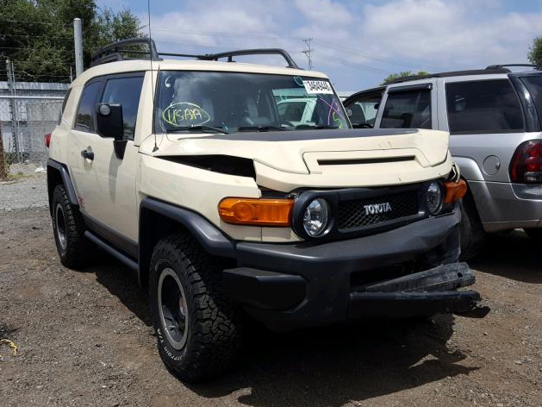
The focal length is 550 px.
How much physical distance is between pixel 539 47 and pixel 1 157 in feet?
108

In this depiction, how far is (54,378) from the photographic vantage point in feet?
11.2

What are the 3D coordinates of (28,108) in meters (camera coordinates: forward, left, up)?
(14.10, 6.17, 2.43)

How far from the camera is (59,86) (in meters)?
19.1

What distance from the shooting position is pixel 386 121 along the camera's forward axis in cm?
667

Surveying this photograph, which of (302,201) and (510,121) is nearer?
(302,201)

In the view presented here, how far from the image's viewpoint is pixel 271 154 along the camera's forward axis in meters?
2.93

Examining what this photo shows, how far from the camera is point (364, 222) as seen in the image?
304 centimetres

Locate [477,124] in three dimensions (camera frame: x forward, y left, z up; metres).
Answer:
(5.44, -2.03, 0.77)

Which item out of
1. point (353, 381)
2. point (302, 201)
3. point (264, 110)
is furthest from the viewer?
point (264, 110)

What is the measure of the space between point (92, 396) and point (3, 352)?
1004 mm

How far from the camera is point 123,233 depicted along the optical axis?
4.21m

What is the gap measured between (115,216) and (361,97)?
419 centimetres

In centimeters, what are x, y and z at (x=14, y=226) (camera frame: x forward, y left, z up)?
(776, 360, -32)

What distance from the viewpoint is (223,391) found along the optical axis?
10.5ft

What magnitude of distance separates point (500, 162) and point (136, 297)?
3.49 metres

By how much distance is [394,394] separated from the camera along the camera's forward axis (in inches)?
124

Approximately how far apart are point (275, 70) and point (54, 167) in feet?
8.68

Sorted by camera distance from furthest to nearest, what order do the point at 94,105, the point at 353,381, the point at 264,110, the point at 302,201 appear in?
the point at 94,105, the point at 264,110, the point at 353,381, the point at 302,201

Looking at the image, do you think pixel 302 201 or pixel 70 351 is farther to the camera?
pixel 70 351

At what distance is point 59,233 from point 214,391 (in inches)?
135

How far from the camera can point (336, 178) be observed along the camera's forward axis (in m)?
2.92

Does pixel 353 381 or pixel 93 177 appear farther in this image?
pixel 93 177
